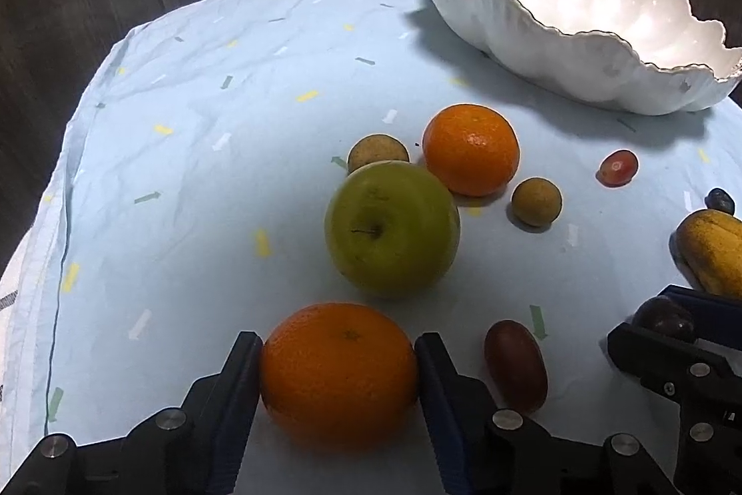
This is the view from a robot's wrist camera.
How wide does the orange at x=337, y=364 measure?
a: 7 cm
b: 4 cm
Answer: b
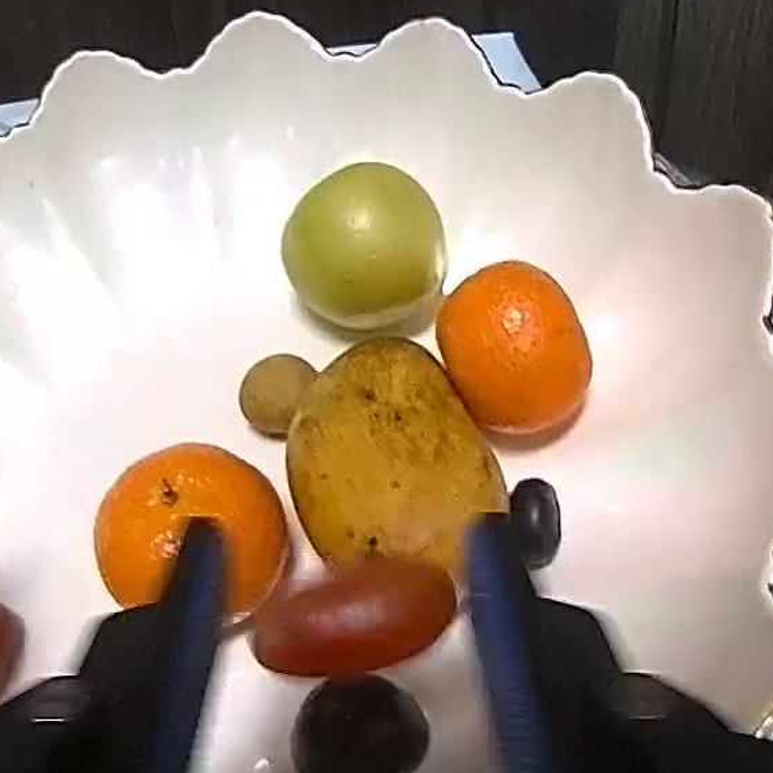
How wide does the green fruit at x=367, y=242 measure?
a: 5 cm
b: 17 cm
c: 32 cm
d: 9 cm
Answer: a
